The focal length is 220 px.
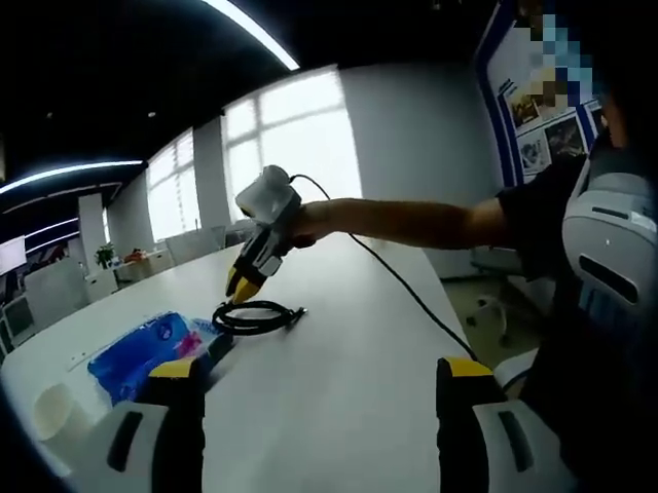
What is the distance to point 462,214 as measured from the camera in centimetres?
31.2

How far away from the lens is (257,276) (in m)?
0.298

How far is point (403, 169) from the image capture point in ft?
6.635

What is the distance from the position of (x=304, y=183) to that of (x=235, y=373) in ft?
7.935

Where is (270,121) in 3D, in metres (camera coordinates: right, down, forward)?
(-0.704, -1.751, 2.270)

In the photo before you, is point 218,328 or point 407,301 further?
point 407,301

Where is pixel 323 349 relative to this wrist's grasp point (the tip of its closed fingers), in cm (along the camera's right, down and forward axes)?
(-0.2, 5.4, 11.9)

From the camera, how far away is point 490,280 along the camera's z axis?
6.365 feet

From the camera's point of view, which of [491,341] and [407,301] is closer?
[407,301]

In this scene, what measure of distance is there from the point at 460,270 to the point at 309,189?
1951 millimetres

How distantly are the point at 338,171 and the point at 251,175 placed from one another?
3.798 ft

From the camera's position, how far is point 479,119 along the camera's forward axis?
155.7 cm

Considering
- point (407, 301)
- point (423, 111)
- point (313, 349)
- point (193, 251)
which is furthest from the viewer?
point (423, 111)

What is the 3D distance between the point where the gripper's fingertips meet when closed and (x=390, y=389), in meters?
0.097

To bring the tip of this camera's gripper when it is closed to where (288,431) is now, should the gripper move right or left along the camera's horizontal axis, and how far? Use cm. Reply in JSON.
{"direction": "left", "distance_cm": 2.8}

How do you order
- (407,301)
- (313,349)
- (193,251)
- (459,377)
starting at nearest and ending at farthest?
(459,377) < (313,349) < (407,301) < (193,251)

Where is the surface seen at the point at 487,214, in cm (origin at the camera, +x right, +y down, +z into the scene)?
(26.6, -7.8, 28.3)

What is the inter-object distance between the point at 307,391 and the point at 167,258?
3.561 metres

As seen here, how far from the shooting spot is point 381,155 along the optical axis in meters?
2.046

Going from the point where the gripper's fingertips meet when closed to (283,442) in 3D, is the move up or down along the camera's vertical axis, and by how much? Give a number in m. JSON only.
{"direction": "down", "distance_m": 0.089}

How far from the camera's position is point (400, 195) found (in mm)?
2113

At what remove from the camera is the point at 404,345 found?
0.226 metres

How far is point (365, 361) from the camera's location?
213mm

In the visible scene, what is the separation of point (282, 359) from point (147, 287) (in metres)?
0.758

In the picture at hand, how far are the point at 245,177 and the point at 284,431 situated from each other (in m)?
2.936

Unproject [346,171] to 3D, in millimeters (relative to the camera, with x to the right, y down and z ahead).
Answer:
(216, -974, 2213)

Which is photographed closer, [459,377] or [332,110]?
[459,377]
